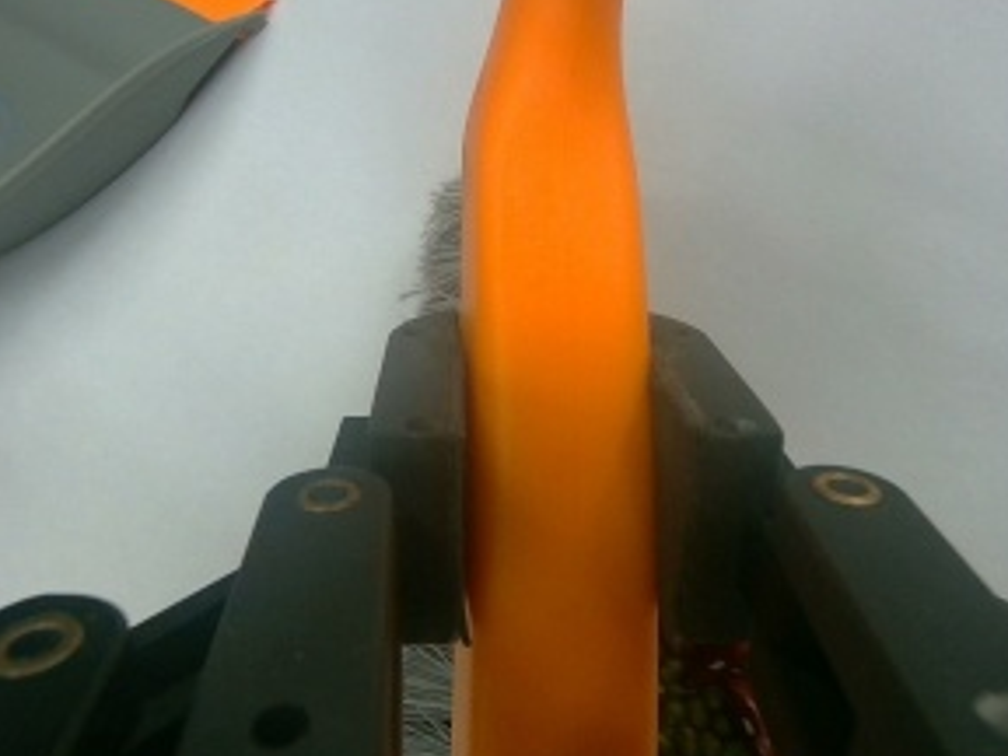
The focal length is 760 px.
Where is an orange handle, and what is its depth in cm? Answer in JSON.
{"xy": [554, 680], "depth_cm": 8.2}
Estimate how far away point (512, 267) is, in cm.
8.0
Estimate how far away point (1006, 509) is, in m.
0.125
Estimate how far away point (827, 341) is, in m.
0.140
